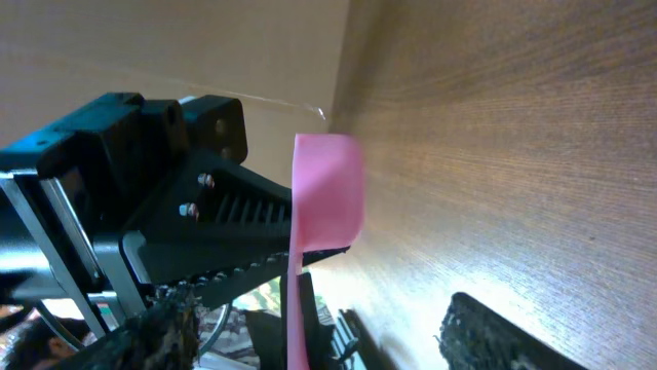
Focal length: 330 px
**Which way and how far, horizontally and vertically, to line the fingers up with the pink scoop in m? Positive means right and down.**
[+0.000, -0.029]

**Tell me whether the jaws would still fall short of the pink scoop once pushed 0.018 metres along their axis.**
Yes.

